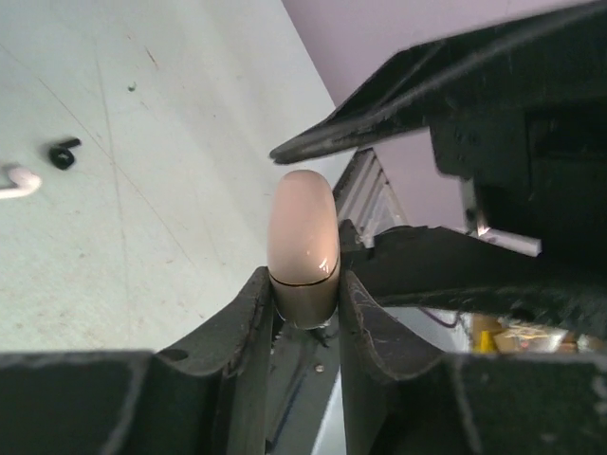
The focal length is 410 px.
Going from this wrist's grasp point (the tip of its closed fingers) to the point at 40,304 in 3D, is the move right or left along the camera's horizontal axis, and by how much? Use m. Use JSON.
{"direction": "left", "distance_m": 0.176}

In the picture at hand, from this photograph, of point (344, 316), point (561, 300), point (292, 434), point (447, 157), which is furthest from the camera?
point (292, 434)

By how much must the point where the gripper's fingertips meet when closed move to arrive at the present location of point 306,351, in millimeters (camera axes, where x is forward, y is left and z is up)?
(331, -2, -128)

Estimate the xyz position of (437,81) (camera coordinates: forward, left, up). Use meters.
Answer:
(0.128, -0.043, 0.046)

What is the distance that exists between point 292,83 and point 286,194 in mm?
511

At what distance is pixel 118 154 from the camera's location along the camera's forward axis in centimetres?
34.4

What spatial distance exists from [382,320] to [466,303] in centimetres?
7.1

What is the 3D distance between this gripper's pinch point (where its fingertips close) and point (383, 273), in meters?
0.045

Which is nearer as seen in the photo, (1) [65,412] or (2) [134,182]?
(1) [65,412]

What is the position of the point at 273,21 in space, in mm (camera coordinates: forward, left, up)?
(598, 44, 303)

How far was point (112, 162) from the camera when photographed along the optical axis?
0.338 m

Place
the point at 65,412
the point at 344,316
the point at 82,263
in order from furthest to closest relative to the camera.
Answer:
the point at 82,263, the point at 344,316, the point at 65,412

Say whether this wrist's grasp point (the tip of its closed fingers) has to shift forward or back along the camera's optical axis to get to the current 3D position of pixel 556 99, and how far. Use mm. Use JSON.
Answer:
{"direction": "back", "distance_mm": 37}

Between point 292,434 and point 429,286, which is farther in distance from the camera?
point 292,434

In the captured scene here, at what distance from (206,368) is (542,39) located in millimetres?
117

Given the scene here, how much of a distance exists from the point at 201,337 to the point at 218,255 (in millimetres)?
331

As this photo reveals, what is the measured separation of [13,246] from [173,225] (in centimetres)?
12.8

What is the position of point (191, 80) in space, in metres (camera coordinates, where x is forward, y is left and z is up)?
(0.433, 0.118, 0.156)

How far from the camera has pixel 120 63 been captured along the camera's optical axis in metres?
0.366

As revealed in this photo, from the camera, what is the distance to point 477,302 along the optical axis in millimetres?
150

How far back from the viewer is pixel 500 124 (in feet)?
0.501

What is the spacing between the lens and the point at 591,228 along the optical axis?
136 mm

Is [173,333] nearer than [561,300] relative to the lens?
No

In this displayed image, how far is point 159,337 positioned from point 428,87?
295mm

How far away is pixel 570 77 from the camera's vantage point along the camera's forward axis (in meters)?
0.108

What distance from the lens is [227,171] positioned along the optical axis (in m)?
0.447

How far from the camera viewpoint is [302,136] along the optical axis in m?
0.152
